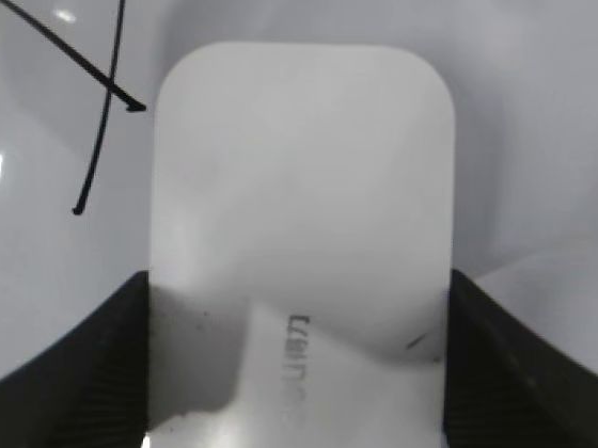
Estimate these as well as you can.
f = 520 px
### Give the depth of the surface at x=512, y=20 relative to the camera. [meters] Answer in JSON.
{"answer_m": 0.133}

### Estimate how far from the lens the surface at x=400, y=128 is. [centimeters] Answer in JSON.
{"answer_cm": 10.8}

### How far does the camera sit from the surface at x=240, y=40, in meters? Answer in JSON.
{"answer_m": 0.136}

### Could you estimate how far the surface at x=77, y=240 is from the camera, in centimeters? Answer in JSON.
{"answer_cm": 15.9}

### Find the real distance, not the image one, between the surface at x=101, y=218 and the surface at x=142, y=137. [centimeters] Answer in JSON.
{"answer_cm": 2.8}

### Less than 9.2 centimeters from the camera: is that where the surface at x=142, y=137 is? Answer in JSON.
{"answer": false}

